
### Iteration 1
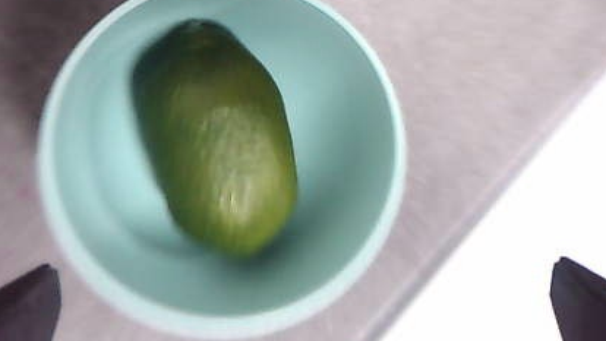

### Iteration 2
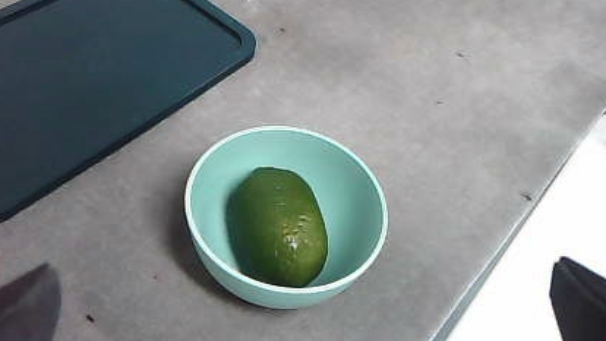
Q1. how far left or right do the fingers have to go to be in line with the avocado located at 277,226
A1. My estimate is 19 millimetres to the left.

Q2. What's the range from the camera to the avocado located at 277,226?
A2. Its depth is about 389 millimetres.

